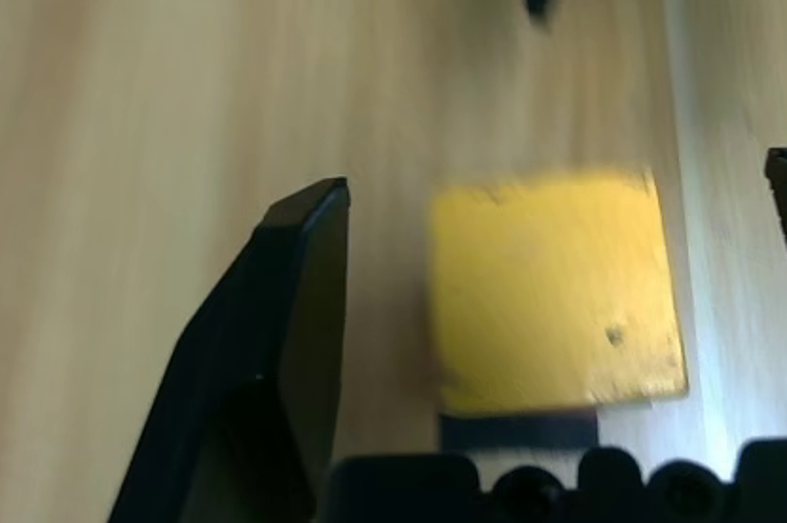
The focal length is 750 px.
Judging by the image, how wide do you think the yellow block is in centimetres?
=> 5.1 cm
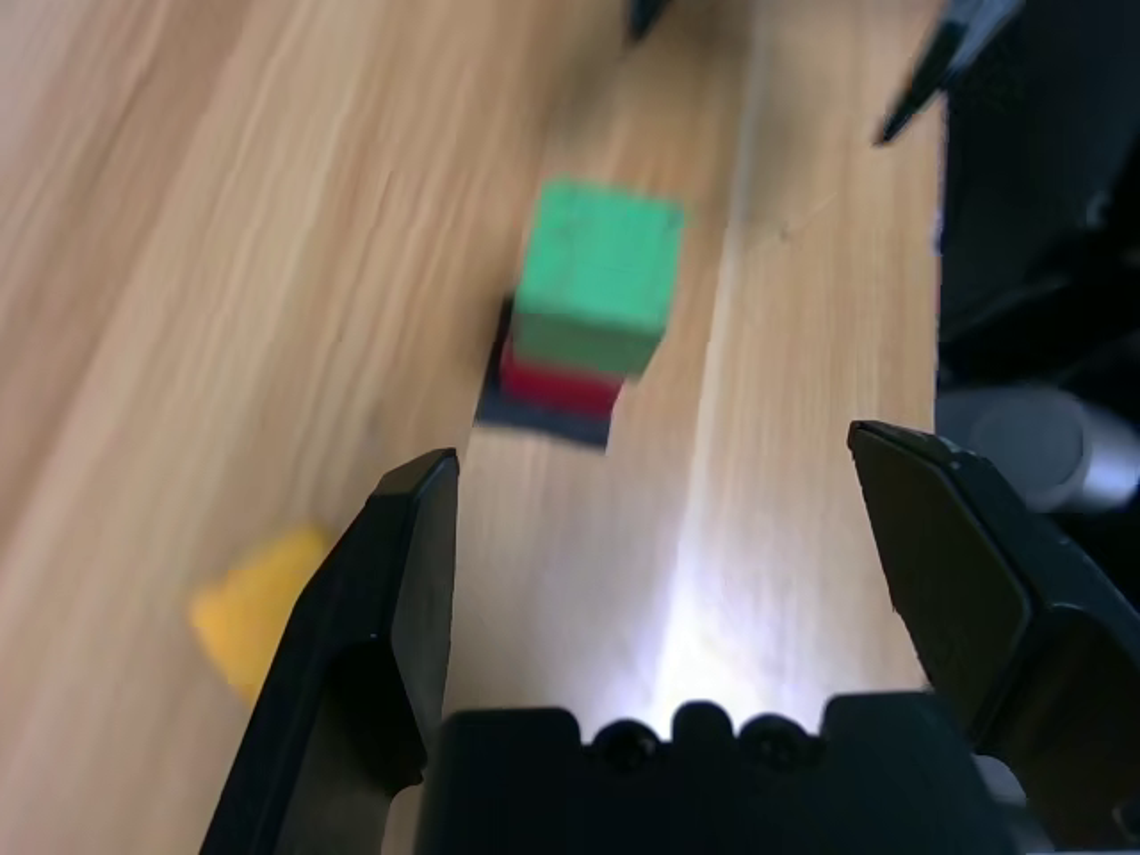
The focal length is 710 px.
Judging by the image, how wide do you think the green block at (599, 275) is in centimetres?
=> 4.0 cm
